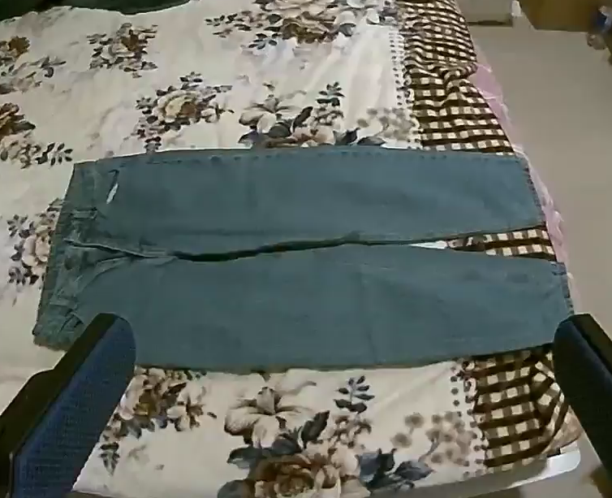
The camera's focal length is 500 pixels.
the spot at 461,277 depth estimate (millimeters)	730
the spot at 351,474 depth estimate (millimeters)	627
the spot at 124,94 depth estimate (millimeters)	1010
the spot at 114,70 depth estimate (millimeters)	1055
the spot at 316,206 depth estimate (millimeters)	816
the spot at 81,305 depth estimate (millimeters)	752
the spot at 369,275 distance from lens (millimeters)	748
